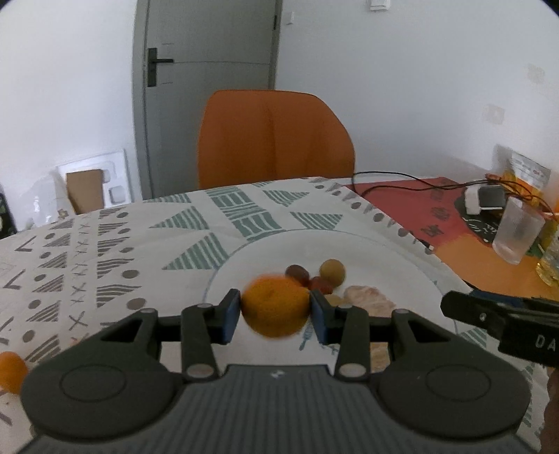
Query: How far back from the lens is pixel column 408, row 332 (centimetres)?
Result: Its depth is about 7.7 cm.
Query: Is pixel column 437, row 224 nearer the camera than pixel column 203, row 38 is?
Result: yep
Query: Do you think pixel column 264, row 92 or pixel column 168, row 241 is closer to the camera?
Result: Closer: pixel column 168, row 241
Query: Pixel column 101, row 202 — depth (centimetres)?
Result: 126.3 cm from the camera.
